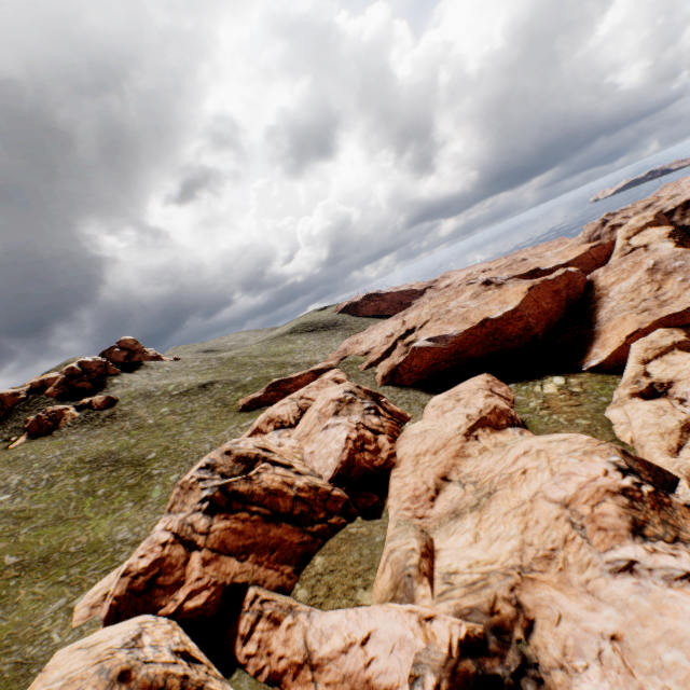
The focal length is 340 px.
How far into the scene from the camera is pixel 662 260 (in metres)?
47.8

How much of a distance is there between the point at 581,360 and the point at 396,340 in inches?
1070

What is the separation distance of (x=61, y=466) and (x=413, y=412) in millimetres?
44810

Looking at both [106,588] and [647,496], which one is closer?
[647,496]

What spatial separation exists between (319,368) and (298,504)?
34195 mm

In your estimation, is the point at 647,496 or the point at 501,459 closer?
the point at 647,496

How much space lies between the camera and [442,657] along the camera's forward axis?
1567cm

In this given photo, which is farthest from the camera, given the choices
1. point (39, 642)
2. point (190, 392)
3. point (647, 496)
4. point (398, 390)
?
point (190, 392)

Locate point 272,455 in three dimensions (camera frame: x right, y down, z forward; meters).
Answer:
(-6.55, 9.95, 31.06)

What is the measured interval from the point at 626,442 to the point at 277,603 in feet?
101

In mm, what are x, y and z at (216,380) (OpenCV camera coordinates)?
(-24087, 6551, 64500)

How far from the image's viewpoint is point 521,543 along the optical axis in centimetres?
1964

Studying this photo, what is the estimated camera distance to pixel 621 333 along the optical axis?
42.0 m

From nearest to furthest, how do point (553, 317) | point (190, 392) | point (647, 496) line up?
point (647, 496) → point (553, 317) → point (190, 392)

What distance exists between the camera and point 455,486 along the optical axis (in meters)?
27.1

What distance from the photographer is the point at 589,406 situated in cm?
3616

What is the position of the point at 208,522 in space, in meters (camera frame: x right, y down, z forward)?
(-9.55, 12.42, 24.16)

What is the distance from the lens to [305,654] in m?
18.2

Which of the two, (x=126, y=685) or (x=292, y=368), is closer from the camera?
(x=126, y=685)

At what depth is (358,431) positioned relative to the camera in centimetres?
3406

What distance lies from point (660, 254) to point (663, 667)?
57174mm

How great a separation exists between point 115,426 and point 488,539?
176ft

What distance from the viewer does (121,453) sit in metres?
44.6
